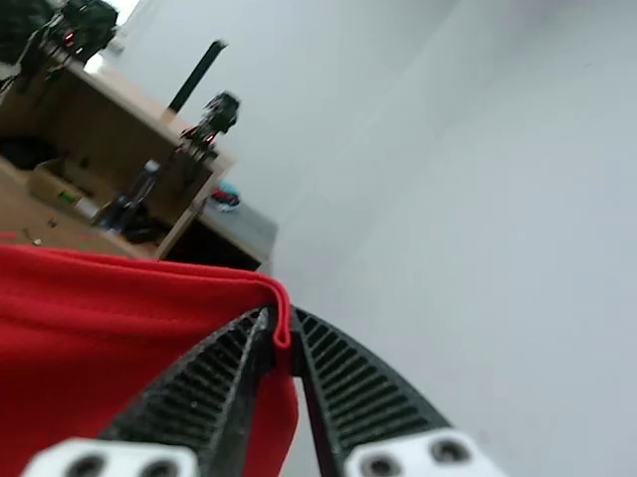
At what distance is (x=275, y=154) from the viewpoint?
1822 mm

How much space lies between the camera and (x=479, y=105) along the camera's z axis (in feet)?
3.985

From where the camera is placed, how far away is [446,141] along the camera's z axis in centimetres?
123.8

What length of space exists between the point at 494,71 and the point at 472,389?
945 millimetres

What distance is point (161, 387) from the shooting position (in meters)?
0.090

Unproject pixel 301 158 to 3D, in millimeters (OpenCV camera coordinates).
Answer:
(-47, -300, 1828)

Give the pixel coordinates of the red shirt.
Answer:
(110, 339)

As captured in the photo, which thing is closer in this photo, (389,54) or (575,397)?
(575,397)

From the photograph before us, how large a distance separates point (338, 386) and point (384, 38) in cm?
184.4

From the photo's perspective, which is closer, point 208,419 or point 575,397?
point 208,419

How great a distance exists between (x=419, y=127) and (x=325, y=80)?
0.511m

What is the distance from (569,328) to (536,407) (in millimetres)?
116

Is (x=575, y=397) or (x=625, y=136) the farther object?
(x=625, y=136)

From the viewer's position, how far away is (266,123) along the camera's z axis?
1795mm

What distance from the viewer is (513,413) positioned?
0.596m

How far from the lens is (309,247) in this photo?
156.0 cm

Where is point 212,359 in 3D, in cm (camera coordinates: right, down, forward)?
(-2.2, 2.8, 10.1)

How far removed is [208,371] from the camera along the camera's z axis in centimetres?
9.6
